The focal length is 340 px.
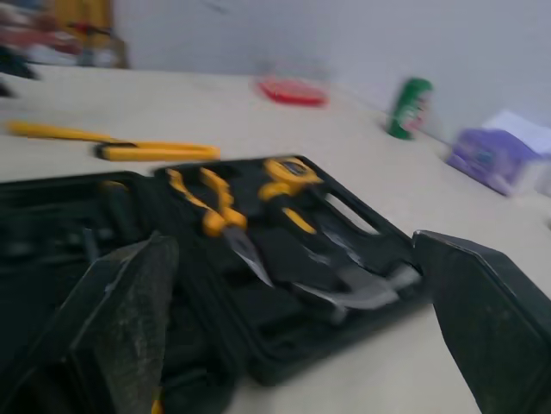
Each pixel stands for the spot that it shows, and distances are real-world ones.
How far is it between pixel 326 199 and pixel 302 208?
1.42 inches

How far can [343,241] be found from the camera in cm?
29.2

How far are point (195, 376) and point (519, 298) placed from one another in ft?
0.568

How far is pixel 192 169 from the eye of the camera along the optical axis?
0.347m

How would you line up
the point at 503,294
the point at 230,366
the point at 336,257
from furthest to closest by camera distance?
the point at 336,257 → the point at 230,366 → the point at 503,294

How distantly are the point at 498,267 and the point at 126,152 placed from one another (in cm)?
39.3

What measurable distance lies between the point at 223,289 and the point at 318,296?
0.064 metres

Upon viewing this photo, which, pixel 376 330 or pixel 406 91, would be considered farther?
pixel 406 91

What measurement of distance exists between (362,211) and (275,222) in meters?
0.094

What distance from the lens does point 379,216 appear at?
13.19 inches

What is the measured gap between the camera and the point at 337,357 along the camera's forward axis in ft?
0.728

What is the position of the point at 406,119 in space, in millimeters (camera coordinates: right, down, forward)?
(241, -170, 635)

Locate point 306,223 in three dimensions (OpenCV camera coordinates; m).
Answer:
(0.025, 0.012, 0.300)

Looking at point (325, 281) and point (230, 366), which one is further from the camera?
point (325, 281)

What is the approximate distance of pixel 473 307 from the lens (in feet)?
0.236

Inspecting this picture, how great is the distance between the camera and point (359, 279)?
255mm

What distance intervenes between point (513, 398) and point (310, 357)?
0.141 m

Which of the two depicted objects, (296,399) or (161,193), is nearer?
(296,399)

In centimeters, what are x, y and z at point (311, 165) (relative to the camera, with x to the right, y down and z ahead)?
(3.9, -5.3, 40.2)

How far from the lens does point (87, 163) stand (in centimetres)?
36.8

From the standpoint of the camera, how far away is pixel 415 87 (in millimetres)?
616

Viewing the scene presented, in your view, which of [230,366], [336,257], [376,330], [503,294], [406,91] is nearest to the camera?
[503,294]

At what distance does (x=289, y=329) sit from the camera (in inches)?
8.63
